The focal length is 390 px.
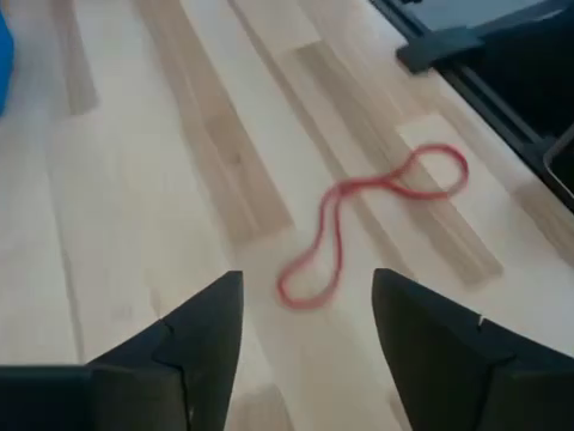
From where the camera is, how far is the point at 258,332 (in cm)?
19.7

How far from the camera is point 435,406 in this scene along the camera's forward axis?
7.4 centimetres

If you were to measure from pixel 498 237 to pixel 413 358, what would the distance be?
0.16 metres

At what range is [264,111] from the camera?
10.64 inches

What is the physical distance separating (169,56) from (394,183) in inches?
8.04

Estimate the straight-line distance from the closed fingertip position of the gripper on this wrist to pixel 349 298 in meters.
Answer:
0.10

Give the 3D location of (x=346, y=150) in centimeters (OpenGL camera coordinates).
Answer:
(3.8, 4.2, -25.0)

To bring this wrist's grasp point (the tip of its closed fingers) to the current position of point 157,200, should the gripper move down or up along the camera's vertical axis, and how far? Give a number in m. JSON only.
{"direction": "up", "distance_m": 0.029}

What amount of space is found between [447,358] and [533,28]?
32.1 cm

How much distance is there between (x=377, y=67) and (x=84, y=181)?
220 millimetres

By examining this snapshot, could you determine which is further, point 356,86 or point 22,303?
point 356,86

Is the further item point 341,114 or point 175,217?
point 341,114

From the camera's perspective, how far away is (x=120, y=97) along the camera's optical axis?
0.29 m

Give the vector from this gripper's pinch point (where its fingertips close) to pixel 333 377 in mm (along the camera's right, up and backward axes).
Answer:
(15, -58, -75)

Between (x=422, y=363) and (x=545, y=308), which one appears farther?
(x=545, y=308)

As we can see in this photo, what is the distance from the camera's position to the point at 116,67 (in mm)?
304

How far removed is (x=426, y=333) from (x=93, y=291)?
194 mm

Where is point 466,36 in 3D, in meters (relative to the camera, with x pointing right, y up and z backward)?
(0.130, 0.129, -0.281)

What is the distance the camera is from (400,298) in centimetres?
8.8

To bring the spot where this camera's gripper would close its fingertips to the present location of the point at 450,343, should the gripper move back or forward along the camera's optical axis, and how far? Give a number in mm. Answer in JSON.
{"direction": "back", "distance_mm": 41}

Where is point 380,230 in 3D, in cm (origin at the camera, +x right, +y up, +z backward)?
(5.3, -0.8, -22.1)

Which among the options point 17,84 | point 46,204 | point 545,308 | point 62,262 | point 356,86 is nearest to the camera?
point 545,308

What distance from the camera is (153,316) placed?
0.20m

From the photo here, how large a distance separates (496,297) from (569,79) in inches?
6.86

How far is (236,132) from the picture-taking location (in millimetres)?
263

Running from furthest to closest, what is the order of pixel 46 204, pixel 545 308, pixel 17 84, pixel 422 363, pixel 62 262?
1. pixel 17 84
2. pixel 46 204
3. pixel 62 262
4. pixel 545 308
5. pixel 422 363

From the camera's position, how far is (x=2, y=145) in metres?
0.27
